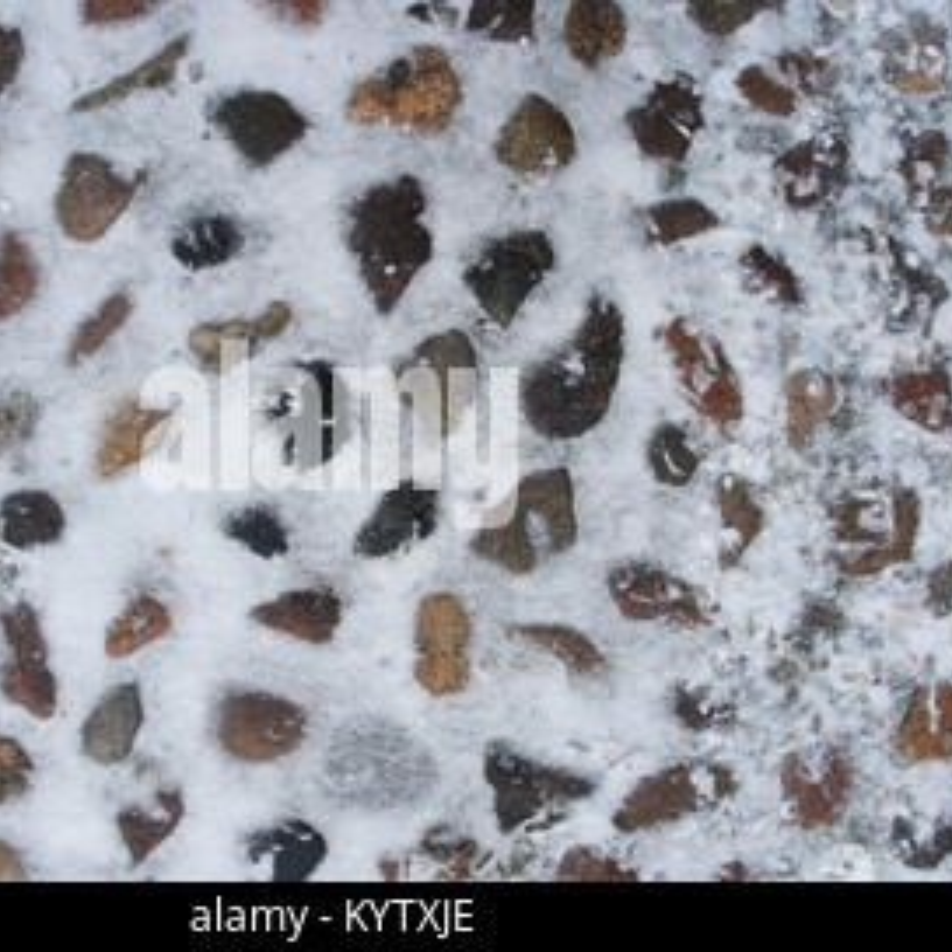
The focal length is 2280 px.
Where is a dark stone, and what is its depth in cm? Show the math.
Location: (579, 379)
Edges: (544, 435), (617, 313)
Size in pixels = sqrt((617 - 544)^2 + (435 - 313)^2) = 142 px
True size ≈ 13.0 cm
Distance from the camera = focal length * true size / size in pixels = 2280 * 13.0 / 142 = 208.7 cm
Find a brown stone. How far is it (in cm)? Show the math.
Location: (673, 796)
Edges: (614, 817), (729, 775)
Size in pixels = sqrt((729 - 614)^2 + (817 - 775)^2) = 122 px
True size ≈ 11.5 cm
Distance from the camera = focal length * true size / size in pixels = 2280 * 11.5 / 122 = 214.9 cm
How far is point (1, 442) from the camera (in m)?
2.05
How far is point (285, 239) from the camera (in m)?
2.05
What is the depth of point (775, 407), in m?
2.11
